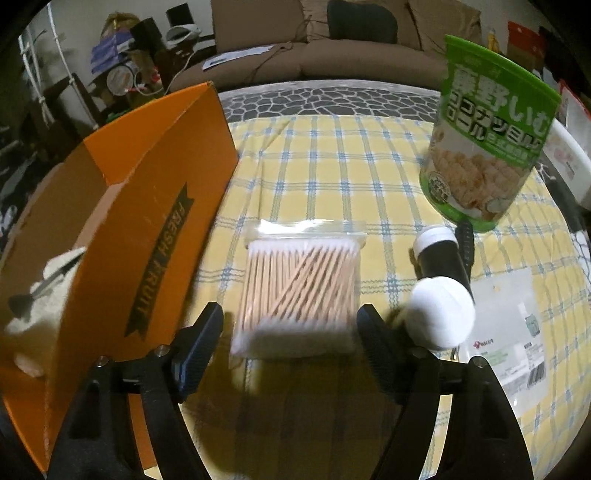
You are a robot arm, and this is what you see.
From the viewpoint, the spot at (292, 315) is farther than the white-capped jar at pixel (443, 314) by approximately 4 centimeters.
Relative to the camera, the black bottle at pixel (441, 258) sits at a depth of 11 centimeters.
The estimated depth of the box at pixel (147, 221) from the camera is 10 centimeters.
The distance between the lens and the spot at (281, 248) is 14 centimeters.
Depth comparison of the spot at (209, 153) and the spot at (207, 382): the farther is the spot at (209, 153).
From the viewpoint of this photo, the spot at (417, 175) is 19 centimeters away.
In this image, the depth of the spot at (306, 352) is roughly 11 centimeters.
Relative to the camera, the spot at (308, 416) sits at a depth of 10 centimeters.
